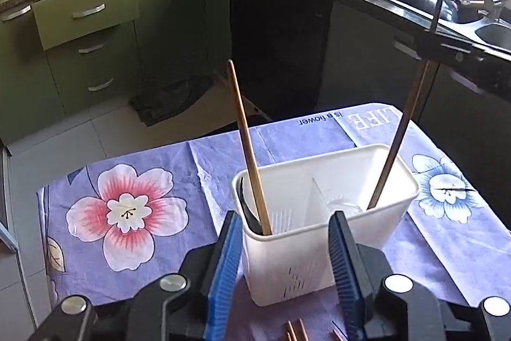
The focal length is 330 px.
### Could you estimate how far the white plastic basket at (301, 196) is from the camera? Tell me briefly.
About 28.4 cm from the camera.

